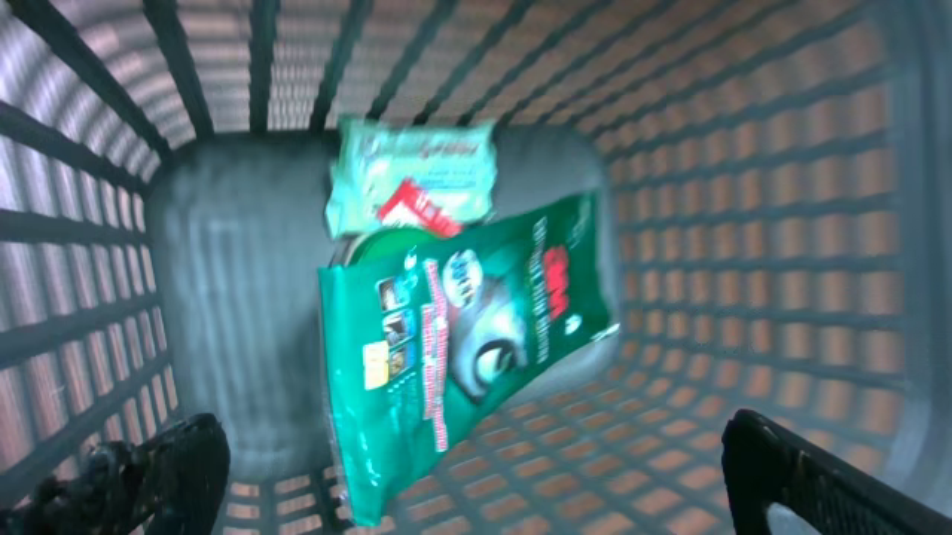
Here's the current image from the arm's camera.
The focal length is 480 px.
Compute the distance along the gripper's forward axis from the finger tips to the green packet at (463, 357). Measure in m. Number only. 0.164
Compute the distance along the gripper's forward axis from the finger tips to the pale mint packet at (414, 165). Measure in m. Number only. 0.258
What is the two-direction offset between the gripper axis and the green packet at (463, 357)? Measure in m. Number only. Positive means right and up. [-0.009, -0.102]
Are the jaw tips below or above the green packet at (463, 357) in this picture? below
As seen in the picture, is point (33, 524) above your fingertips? no
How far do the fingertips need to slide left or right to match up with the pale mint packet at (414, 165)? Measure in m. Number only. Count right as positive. -0.044
